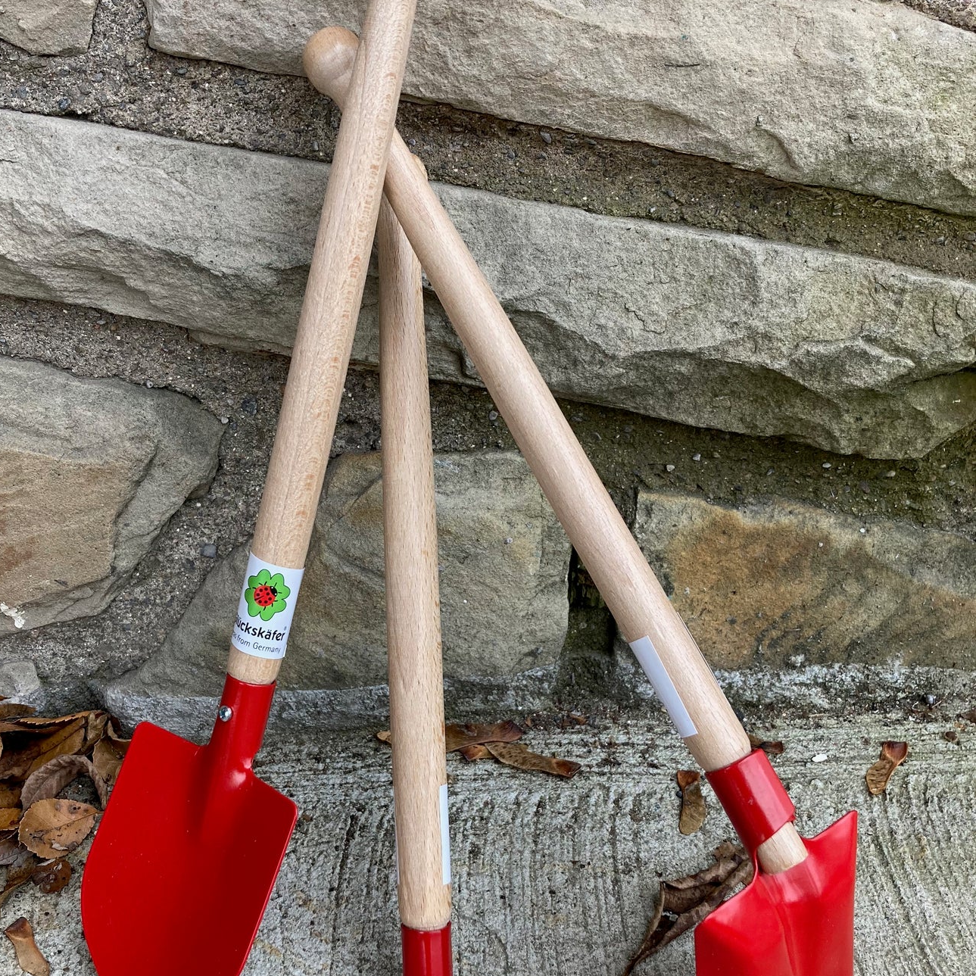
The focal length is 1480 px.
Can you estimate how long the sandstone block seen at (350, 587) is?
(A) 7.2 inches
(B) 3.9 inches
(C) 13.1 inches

A

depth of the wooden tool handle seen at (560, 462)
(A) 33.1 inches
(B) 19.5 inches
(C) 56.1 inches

B

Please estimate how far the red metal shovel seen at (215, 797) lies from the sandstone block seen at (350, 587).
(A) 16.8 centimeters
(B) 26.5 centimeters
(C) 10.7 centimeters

C

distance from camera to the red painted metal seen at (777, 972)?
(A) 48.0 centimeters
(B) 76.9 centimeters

A

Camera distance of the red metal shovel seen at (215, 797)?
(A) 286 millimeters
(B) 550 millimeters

B

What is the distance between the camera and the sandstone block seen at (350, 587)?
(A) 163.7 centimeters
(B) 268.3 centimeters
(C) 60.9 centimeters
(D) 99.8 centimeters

C

